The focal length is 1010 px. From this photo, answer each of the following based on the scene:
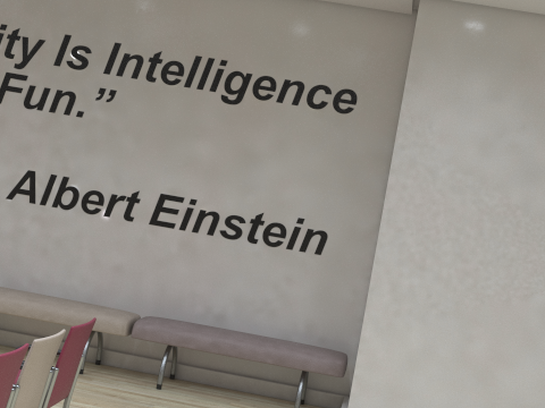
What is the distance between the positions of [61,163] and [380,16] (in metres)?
3.13

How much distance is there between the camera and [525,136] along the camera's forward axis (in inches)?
307

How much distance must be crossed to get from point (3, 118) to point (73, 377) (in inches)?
152

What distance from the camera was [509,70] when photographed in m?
7.80

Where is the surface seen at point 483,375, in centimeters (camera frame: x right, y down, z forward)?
(165, 135, 783)

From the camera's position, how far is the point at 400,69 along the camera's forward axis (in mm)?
8751

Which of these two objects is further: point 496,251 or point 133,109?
point 133,109

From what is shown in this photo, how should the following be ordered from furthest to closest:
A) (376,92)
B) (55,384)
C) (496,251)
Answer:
1. (376,92)
2. (496,251)
3. (55,384)

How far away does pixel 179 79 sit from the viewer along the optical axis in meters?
9.00

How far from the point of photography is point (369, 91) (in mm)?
8787

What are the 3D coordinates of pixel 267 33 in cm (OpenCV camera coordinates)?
(-4, -150, 890)

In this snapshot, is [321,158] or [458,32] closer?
[458,32]

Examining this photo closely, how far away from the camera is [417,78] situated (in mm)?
7889

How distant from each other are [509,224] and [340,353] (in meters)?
1.84

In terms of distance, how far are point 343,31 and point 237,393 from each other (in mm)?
3302

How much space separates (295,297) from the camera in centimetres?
887

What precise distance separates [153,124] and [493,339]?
3.52 m

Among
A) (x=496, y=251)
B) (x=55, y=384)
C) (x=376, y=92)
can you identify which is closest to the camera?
(x=55, y=384)

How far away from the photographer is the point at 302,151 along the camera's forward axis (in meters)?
8.87

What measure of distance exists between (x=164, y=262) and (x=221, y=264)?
53 cm

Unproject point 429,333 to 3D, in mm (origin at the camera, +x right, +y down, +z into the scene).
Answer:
(1241, 1025, 7884)

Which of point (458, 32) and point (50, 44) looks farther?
point (50, 44)

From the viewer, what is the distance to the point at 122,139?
907 centimetres
